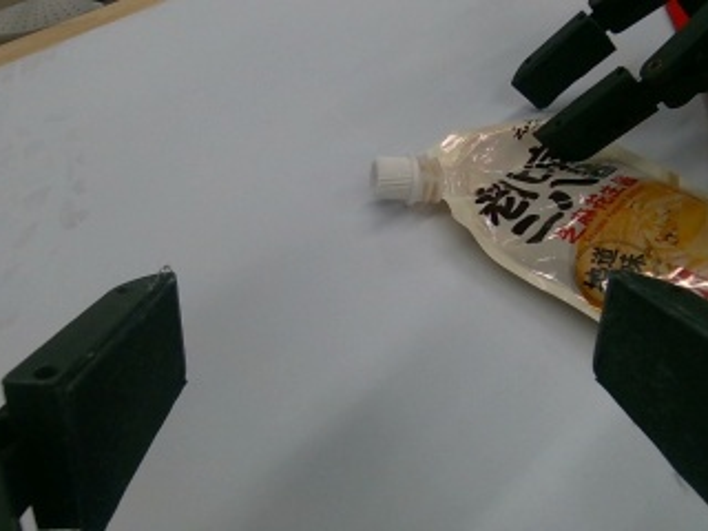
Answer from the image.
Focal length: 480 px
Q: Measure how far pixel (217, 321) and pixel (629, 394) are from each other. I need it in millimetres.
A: 137 mm
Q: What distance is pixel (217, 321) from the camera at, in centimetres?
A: 18 cm
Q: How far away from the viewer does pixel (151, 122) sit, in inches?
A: 10 in
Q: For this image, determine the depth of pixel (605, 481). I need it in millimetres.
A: 136 mm
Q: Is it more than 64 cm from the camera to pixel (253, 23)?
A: no
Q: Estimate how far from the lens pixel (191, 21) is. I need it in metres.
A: 0.33 m
